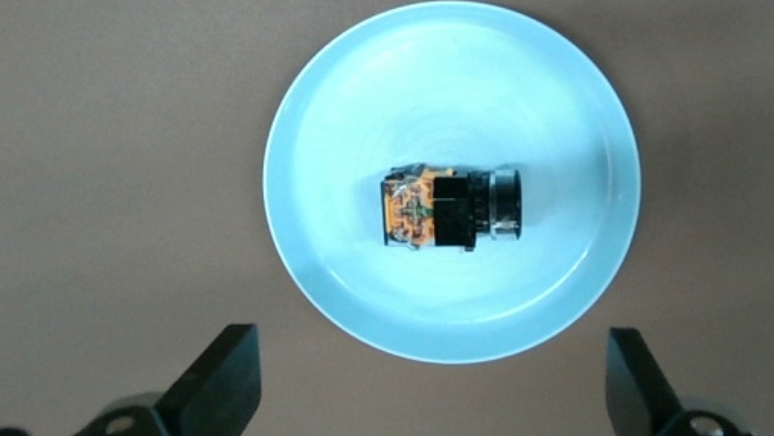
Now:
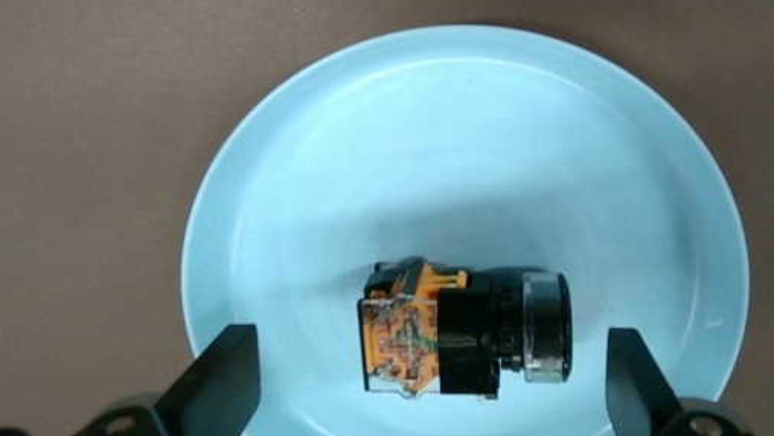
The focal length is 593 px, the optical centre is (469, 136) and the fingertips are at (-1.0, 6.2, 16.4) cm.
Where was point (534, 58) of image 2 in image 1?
[496, 23]
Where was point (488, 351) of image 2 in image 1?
[466, 218]
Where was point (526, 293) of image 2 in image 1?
[492, 180]
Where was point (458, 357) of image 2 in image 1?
[447, 219]
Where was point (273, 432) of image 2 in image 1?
[317, 285]
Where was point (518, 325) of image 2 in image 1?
[486, 200]
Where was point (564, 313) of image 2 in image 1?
[516, 193]
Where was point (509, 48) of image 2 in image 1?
[481, 17]
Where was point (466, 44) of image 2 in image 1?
[452, 15]
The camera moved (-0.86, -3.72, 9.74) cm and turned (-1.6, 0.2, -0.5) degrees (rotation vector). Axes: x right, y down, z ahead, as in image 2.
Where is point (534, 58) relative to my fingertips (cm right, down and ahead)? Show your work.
In image 1: (496, 23)
Lens distortion: small
Corrected for the turn = (496, 23) rotated by (1.6, -0.2, 0.5) degrees = (495, 6)
Disparity in y = 6 − 58 = -52 px
Pixels from centre = 6 − 136 = -130 px
Depth = (focal length × move down − pixels from centre × move ahead) / disparity = (593 × (-3.72) − (-130) × 9.74) / (-52) = (-2205.96 − (-1266.2)) / (-52) = -939.76 / (-52) = 18.1 cm
Right of the camera = (x − centre x) × depth / focal length = (534 − 469) × 18.1 / 593 = 2.0 cm
Down from the camera = (y − centre y) × depth / focal length = (58 − 136) × 18.1 / 593 = -2.4 cm
Offset = (right, down, depth) − fingertips = (2.0, -2.4, 18.1) − (-1.0, 6.2, 16.4) = (3.0, -8.6, 1.7) cm
Between the fingers? no
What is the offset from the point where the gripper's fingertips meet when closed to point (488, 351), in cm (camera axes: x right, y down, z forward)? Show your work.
In image 1: (466, 218)
Lens distortion: small
Corrected for the turn = (466, 218) rotated by (1.6, -0.2, 0.5) degrees = (463, 201)
Disparity in y = 201 − 351 = -150 px
Pixels from centre = 201 − 136 = 65 px
Depth = (focal length × move down − pixels from centre × move ahead) / disparity = (593 × (-3.72) − 65 × 9.74) / (-150) = (-2205.96 − 633.1) / (-150) = -2839.06 / (-150) = 18.9 cm
Right of the camera = (x − centre x) × depth / focal length = (488 − 469) × 18.9 / 593 = 0.6 cm
Down from the camera = (y − centre y) × depth / focal length = (351 − 136) × 18.9 / 593 = 6.9 cm
Offset = (right, down, depth) − fingertips = (0.6, 6.9, 18.9) − (-1.0, 6.2, 16.4) = (1.6, 0.7, 2.5) cm
Between the fingers? no
